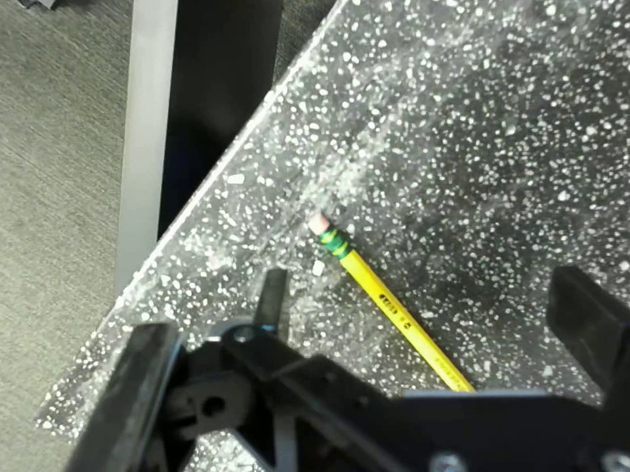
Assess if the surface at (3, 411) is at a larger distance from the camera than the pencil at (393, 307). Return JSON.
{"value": true}
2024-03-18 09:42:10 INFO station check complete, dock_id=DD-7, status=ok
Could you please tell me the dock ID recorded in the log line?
DD-7
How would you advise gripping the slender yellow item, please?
Gently, across its narrow sides
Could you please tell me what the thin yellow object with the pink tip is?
A pencil
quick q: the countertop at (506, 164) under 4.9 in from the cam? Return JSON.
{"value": false}
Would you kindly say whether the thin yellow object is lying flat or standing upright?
It is lying flat on the speckled surface.
